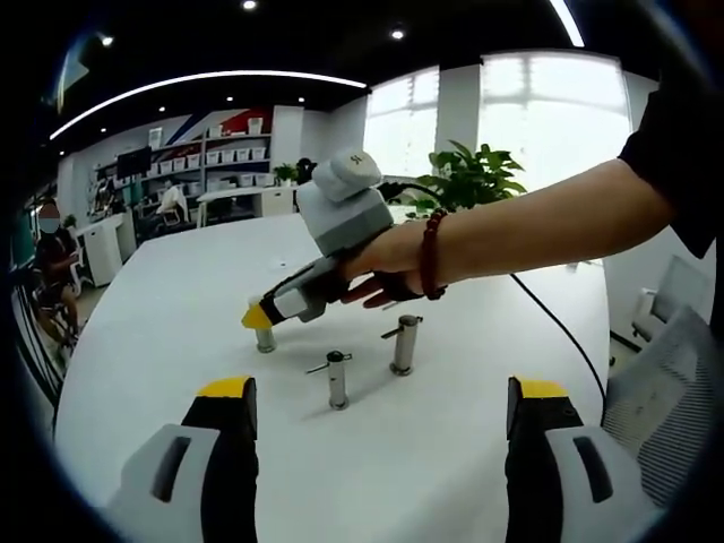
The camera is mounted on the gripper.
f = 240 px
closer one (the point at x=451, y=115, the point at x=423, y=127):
the point at x=451, y=115
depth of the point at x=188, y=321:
0.27 m
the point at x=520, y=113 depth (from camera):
1.74 m
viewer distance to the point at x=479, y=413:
0.19 m
